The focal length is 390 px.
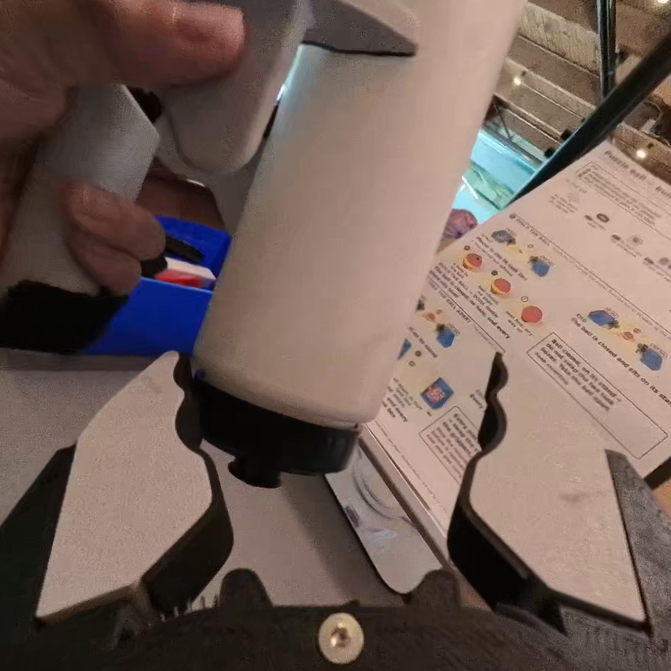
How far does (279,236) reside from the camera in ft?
0.38

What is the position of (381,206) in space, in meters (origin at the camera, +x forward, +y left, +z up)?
(0.117, -0.013, 0.037)

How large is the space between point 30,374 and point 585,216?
55.3 centimetres

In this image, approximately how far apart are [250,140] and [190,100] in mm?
20

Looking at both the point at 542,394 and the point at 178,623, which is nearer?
the point at 178,623

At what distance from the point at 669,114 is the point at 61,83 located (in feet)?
20.42

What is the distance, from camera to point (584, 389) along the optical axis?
0.35 meters

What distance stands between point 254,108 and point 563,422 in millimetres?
109

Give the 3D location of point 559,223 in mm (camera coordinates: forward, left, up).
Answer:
(433, -245, 119)

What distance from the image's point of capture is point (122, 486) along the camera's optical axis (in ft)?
0.24

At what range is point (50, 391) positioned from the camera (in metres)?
0.30

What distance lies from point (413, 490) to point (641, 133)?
19.861 feet

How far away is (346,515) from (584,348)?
295mm

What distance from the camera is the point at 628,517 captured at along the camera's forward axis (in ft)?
0.22

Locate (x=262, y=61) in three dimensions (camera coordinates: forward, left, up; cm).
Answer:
(10.4, 1.8, 6.8)

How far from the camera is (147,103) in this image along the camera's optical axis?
0.550 ft

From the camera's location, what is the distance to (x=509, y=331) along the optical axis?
383 millimetres

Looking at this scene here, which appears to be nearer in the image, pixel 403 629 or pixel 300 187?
pixel 403 629

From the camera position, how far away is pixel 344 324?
0.377ft

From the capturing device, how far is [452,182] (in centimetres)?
12.8
